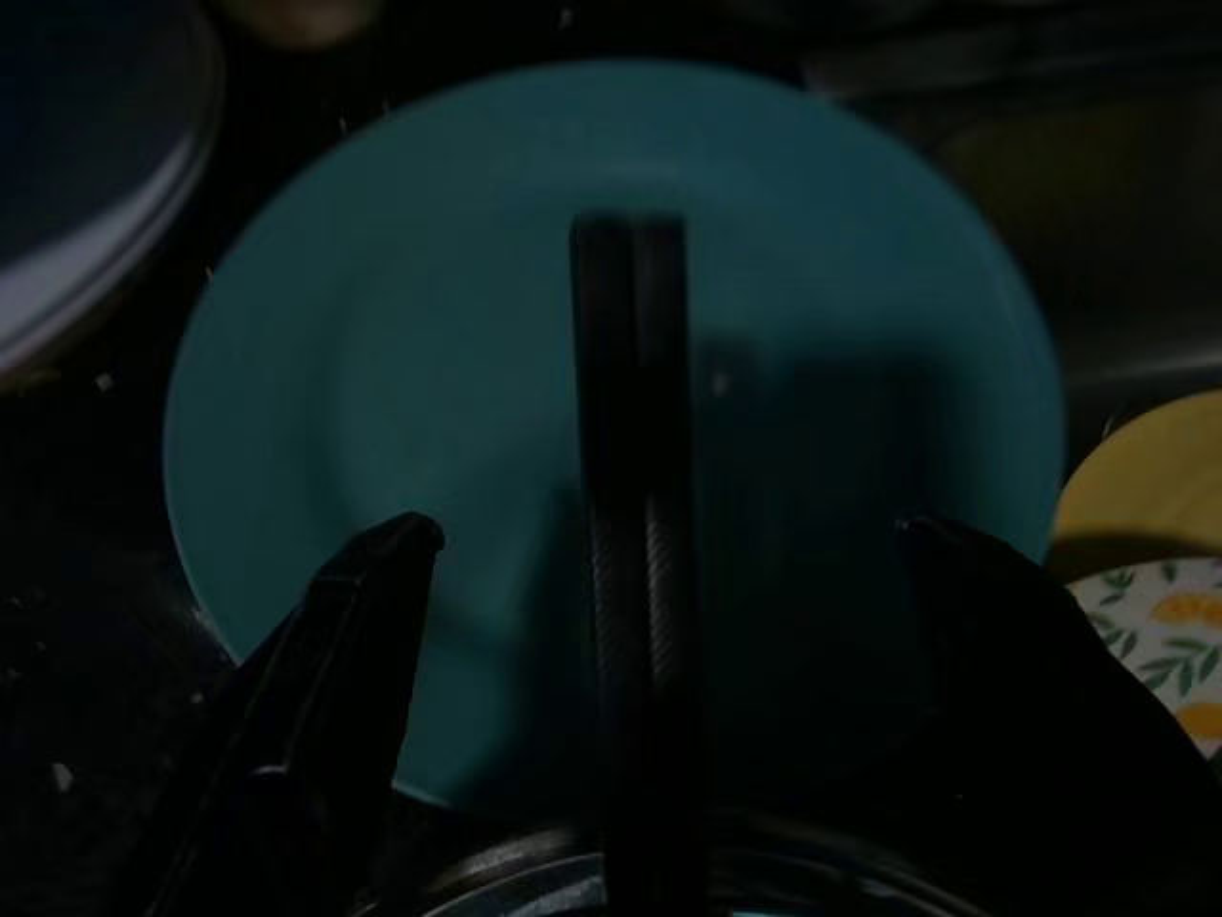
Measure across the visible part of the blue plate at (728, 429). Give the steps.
Physical size ~ 21.4 cm
Edge pixels: (165, 455), (1061, 415)
Size in the image = sqrt((1061 - 165)**2 + (455 - 415)**2) = 897 px
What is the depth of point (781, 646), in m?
0.166
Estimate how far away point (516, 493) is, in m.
0.186
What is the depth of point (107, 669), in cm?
18.2
